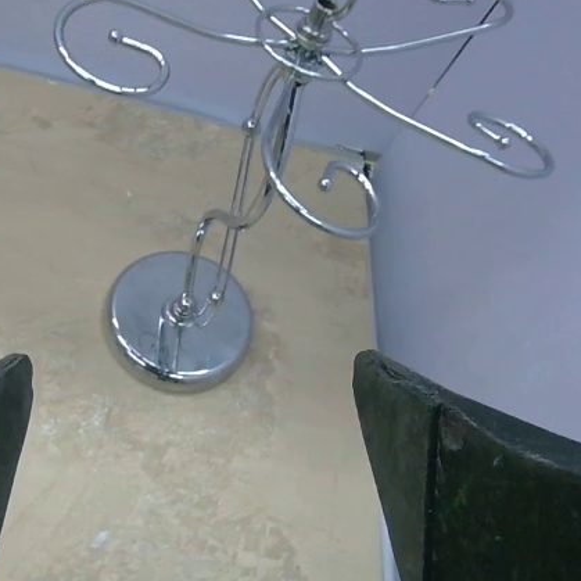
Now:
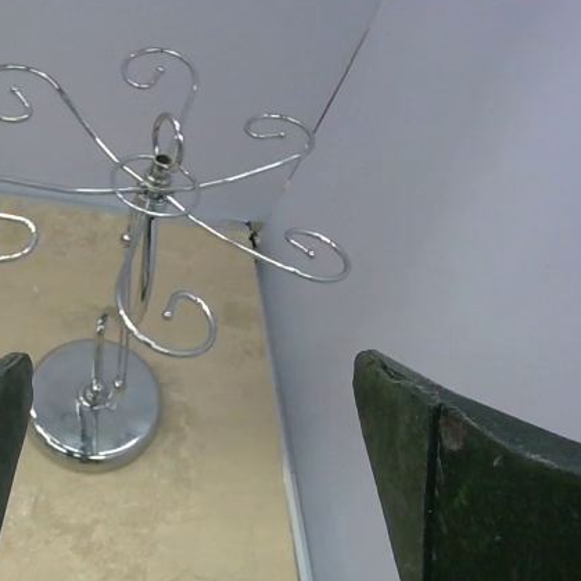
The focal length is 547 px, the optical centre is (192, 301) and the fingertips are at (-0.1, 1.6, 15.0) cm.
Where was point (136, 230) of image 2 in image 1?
[267, 112]
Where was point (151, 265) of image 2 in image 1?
[284, 147]
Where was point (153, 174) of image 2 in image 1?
[308, 25]
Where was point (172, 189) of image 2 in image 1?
[328, 50]
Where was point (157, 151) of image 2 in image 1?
out of view
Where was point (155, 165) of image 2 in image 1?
[316, 11]
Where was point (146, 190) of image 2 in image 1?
[297, 46]
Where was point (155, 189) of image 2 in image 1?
[310, 44]
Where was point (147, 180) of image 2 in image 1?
[301, 32]
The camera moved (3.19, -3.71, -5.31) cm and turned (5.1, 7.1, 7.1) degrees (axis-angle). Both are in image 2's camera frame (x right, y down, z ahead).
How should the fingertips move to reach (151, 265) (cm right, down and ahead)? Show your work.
Same point in image 1: (284, 147)
Lens distortion: small
With the camera's turn undone = (284, 147) rotated by (-5.1, -7.1, -7.1) degrees = (198, 194)
Parallax in y = 194 - 265 = -71 px
Pixels from centre = 194 - 301 = -107 px
Depth = (focal length * move down - pixels from centre * move ahead) / parallax = (547 * (-3.71) - (-107) * (-5.31)) / (-71) = (-2029.37 - 568.17) / (-71) = -2597.54 / (-71) = 36.6 cm
Right of the camera = (x - centre x) * depth / focal length = (151 - 192) * 36.6 / 547 = -2.7 cm
Down from the camera = (y - centre y) * depth / focal length = (265 - 301) * 36.6 / 547 = -2.4 cm
From the fingertips = (right, down, depth) - fingertips = (-2.7, -2.4, 36.6) - (-0.1, 1.6, 15.0) = (-2.6, -4.0, 21.6) cm
Between the fingers? no
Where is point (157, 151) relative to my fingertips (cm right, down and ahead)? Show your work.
Same point in image 1: out of view, so can't triangulate
Estimated depth: about 32.7 cm
Right of the camera = (x - centre x) * depth / focal length = (157 - 192) * 32.7 / 547 = -2.1 cm
Down from the camera = (y - centre y) * depth / focal length = (151 - 301) * 32.7 / 547 = -9.0 cm
From the fingertips = (right, down, depth) - fingertips = (-2.1, -9.0, 32.7) - (-0.1, 1.6, 15.0) = (-2.0, -10.6, 17.7) cm
Between the fingers? no
